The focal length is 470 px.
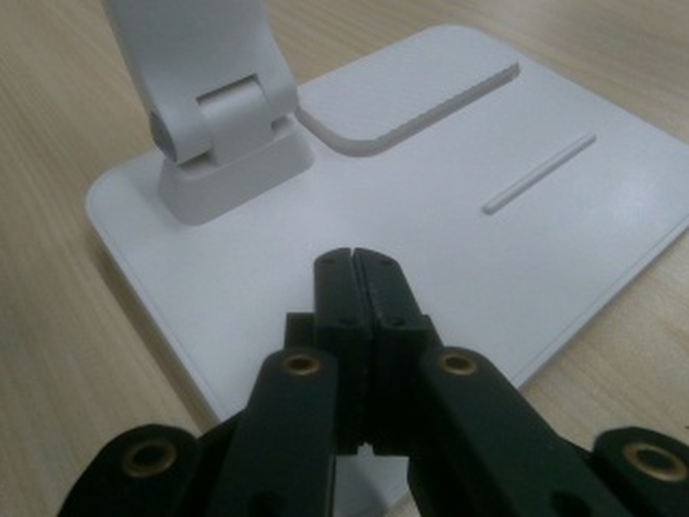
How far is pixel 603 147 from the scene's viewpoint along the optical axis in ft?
0.526

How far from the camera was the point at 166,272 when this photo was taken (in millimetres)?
120

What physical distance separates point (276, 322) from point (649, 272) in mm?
112

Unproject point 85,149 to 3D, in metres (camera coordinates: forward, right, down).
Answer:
(0.173, -0.100, -0.042)

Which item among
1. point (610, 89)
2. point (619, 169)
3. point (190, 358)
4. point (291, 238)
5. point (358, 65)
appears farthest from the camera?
point (610, 89)

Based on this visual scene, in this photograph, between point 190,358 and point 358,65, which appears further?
point 358,65

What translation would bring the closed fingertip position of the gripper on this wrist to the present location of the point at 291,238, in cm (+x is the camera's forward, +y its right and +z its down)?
(1.7, -1.5, -1.2)

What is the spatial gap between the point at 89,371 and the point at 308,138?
0.096 metres

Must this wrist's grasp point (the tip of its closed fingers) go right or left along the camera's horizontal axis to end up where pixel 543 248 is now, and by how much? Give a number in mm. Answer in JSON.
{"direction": "right", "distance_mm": 54}

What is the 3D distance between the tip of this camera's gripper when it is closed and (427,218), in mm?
38

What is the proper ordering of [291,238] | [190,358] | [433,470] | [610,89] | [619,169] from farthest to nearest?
1. [610,89]
2. [619,169]
3. [291,238]
4. [190,358]
5. [433,470]

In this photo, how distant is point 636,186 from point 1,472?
189 mm

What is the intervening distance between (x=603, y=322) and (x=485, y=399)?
8.9 cm

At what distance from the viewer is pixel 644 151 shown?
0.525 feet

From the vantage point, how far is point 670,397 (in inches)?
4.79

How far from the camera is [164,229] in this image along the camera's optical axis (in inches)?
5.06

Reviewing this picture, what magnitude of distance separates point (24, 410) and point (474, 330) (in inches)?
4.46

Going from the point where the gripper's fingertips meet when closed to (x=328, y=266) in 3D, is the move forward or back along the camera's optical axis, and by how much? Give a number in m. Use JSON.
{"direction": "back", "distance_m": 0.018}

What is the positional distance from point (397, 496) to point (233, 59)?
0.345ft

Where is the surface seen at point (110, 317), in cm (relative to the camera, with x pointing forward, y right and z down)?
(12.8, -6.6, 1.7)

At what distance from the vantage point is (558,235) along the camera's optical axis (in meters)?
0.136

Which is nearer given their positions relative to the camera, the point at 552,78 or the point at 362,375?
the point at 362,375

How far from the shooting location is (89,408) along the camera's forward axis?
0.112m

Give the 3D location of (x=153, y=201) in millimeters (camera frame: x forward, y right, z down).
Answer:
(134, -56, -17)

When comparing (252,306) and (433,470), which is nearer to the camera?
(433,470)

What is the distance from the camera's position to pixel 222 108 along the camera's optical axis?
118 millimetres

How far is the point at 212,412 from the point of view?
0.322ft
